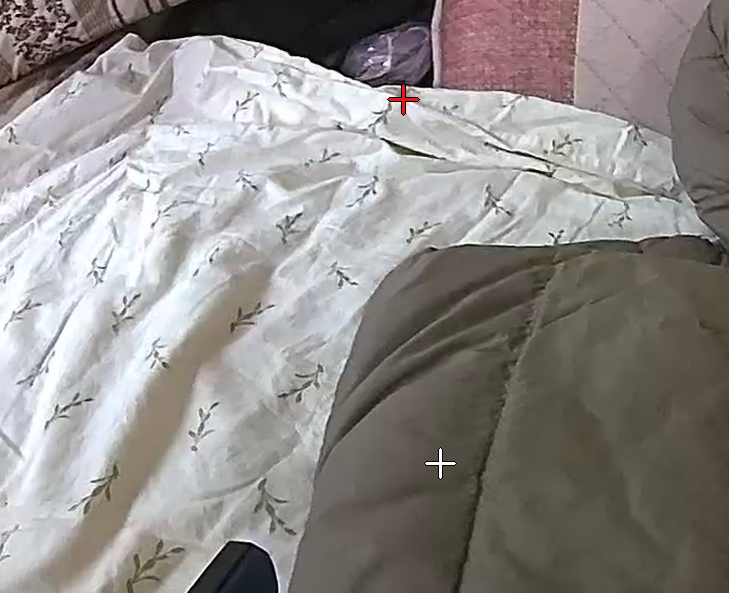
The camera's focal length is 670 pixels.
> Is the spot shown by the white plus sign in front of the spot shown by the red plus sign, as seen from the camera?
yes
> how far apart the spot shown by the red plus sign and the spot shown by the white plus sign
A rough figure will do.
300 millimetres
